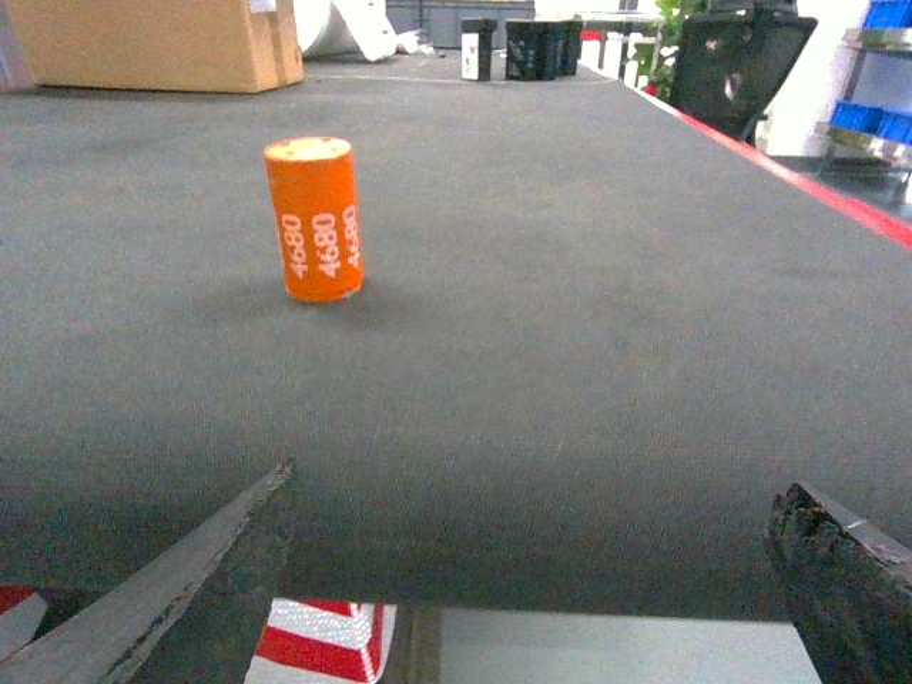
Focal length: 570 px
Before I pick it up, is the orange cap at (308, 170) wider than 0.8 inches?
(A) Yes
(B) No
A
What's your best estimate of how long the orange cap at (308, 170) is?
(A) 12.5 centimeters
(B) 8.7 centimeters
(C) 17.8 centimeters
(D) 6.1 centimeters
B
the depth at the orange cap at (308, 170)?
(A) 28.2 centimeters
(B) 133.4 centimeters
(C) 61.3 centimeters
A
